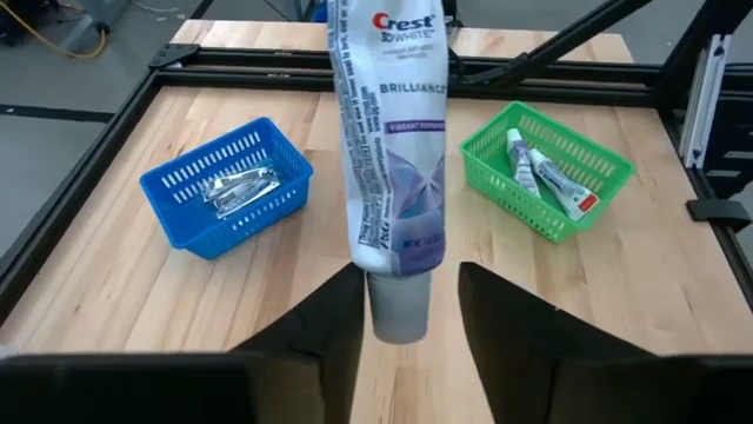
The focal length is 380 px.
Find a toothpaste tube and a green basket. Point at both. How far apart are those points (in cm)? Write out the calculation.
Toothpaste tube: pixel (388, 37), depth ≈ 8.2 cm
Green basket: pixel (586, 160), depth ≈ 42.5 cm
Gap across the image ≈ 23.1 cm
Depth gap = 42.5 - 8.2 = 34.3 cm
Total distance = √(gap across the image² + depth gap²) = √(23.1² + 34.3²) = 41.4 cm
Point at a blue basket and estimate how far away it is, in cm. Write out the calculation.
Location: (205, 234)
Opposite edges: (162, 224), (300, 155)
Span in the image = √((300 - 162)² + (224 - 155)²) = 154 px
Physical span ≈ 15.2 cm
Distance = focal length · physical span / span in the image = 380 · 15.2 / 154 = 37.5 cm
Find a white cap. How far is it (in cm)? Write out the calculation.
Location: (398, 293)
Opposite edges: (372, 308), (428, 307)
Span in the image = √((428 - 372)² + (308 - 307)²) = 56 px
Physical span ≈ 1.5 cm
Distance = focal length · physical span / span in the image = 380 · 1.5 / 56 = 10.2 cm
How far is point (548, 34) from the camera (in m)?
0.630
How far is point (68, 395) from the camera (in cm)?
3.6
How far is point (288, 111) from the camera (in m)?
0.537
